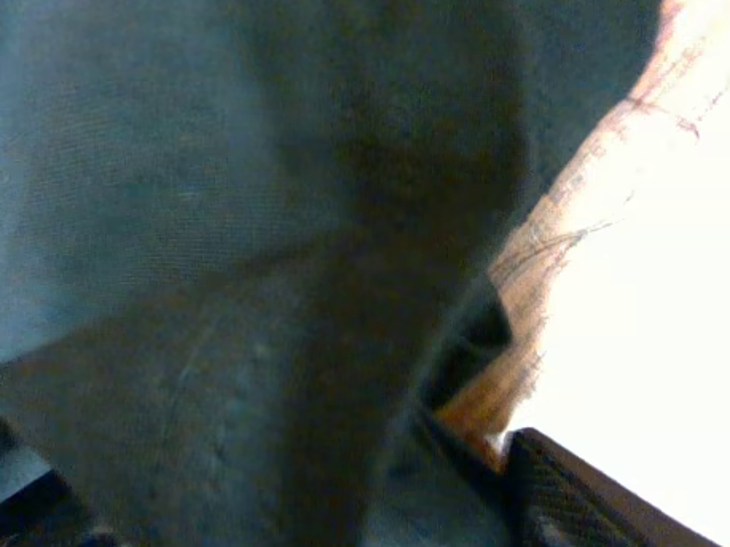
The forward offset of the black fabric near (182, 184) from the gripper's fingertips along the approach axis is 0.019 meters.
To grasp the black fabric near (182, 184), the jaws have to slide left.
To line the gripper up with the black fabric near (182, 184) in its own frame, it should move 0.026 meters to the left and 0.046 meters up.
